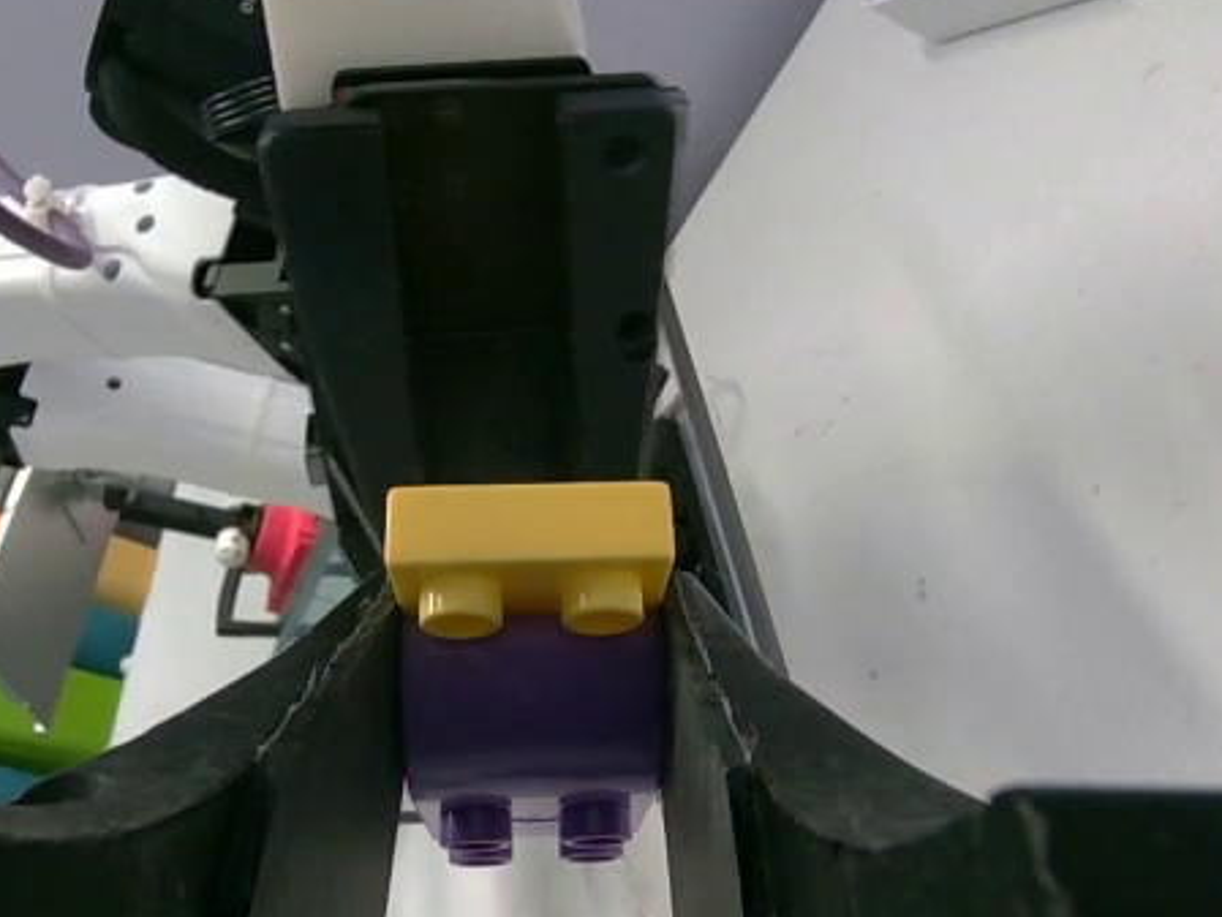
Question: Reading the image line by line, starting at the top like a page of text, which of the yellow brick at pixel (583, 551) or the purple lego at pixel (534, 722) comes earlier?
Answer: the yellow brick

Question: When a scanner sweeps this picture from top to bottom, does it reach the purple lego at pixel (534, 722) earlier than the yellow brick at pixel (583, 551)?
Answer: no

